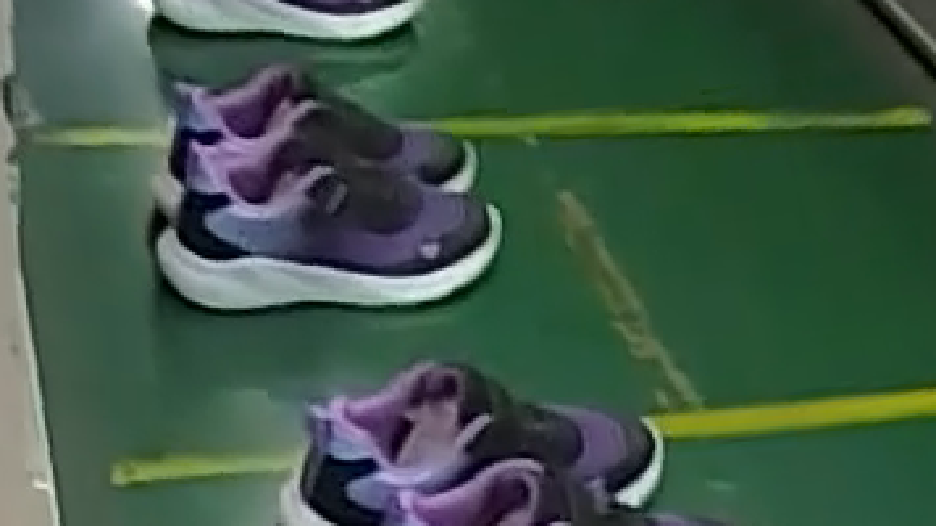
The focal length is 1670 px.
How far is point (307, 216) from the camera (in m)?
0.992
